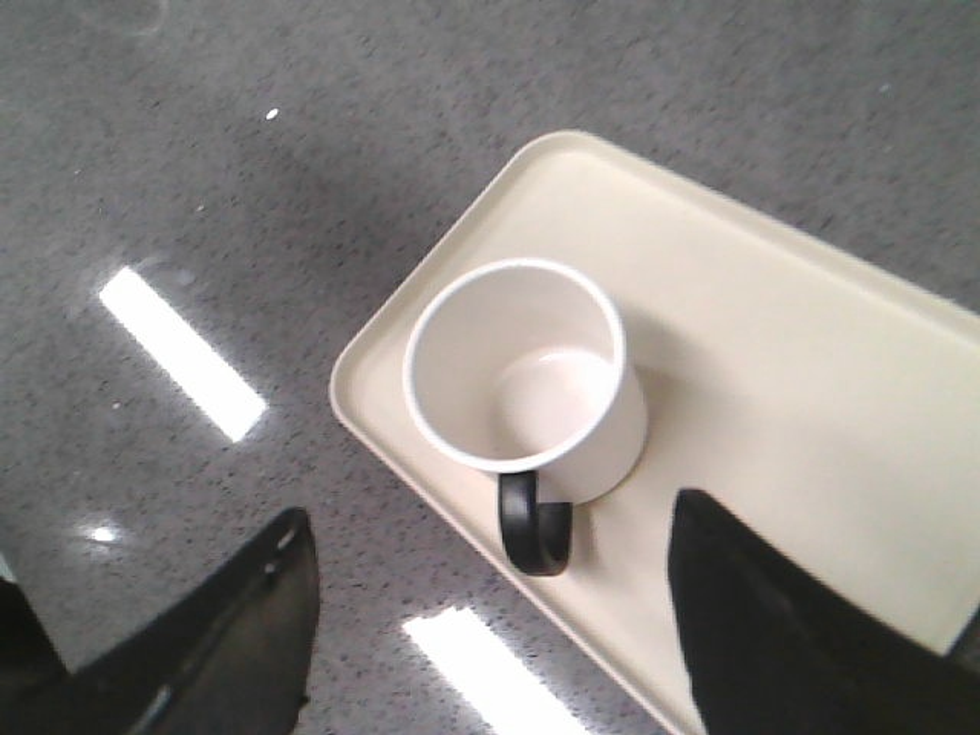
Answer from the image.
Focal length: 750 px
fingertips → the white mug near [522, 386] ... 27.8 cm
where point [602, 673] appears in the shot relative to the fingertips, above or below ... below
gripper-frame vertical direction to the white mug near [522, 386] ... down
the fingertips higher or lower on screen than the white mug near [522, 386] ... lower
